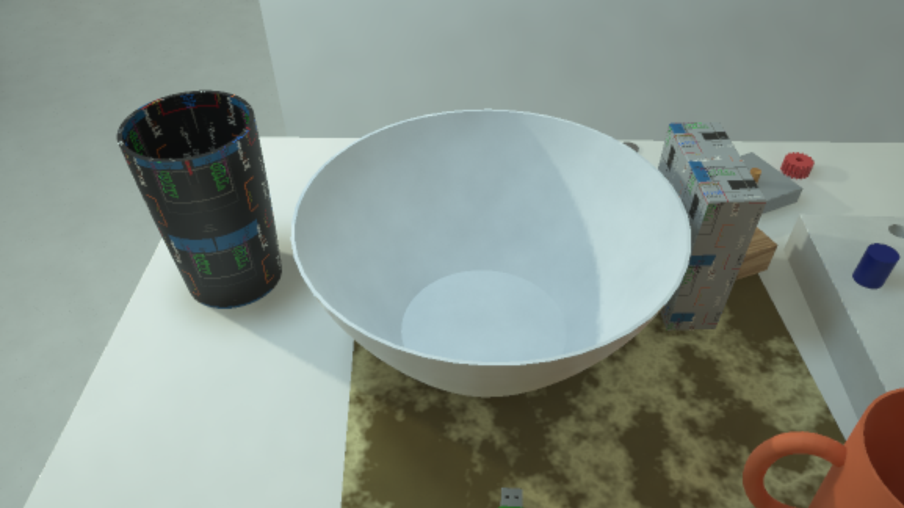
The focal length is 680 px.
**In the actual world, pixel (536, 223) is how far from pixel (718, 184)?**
0.137 m.

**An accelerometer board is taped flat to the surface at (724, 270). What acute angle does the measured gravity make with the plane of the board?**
0 deg.

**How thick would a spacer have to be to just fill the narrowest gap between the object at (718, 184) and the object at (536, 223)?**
0.011 m.

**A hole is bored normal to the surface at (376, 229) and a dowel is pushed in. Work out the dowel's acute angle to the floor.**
31 deg.

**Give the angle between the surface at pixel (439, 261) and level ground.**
54 deg.

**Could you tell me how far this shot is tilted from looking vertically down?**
48 deg.

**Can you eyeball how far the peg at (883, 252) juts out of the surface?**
0.024 m.

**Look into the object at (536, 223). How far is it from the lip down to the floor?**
0.104 m.

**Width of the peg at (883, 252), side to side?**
0.019 m.

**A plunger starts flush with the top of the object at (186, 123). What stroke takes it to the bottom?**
0.128 m.

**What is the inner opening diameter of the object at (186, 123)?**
0.079 m.

